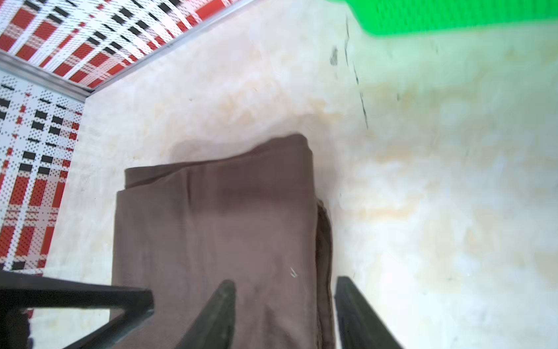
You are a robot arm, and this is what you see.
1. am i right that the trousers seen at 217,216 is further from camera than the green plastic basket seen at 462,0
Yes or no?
Yes.
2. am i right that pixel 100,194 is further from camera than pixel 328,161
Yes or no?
Yes.
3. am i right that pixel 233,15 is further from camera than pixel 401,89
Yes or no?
Yes.
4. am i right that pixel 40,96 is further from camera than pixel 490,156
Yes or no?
Yes.
